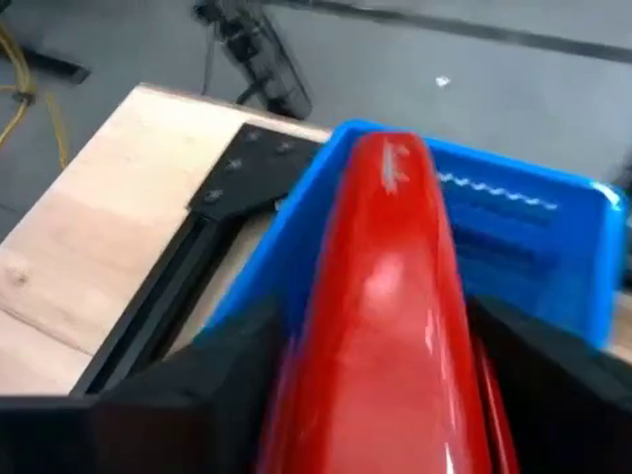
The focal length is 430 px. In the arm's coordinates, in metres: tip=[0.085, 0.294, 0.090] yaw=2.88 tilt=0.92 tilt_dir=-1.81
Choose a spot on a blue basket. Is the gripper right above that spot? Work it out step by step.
Blue basket: pixel (536, 216)
Going straight down, the gripper lands at: (372, 315)
Offset right in the image ~ 0.067 m
Offset up in the image ~ 0.053 m
Image right, in the arm's axes = (cos(yaw), sin(yaw)) = (cos(2.88), sin(2.88)) = (-0.966, 0.259)
Image up, in the arm's axes = (-sin(yaw), cos(yaw)) = (-0.259, -0.966)
Move = offset right * image right + offset up * image up = 0.067 * (-0.966, 0.259) + 0.053 * (-0.259, -0.966) = (-0.078, -0.034) m
Target = tip + move = (0.085, 0.294) + (-0.078, -0.034) = (0.007, 0.260) m
Distance to move = sqrt((-0.078)**2 + (-0.034)**2) = 0.085 m
Lined up (within 0.02 m)? 0.085 >= 0.02, so no
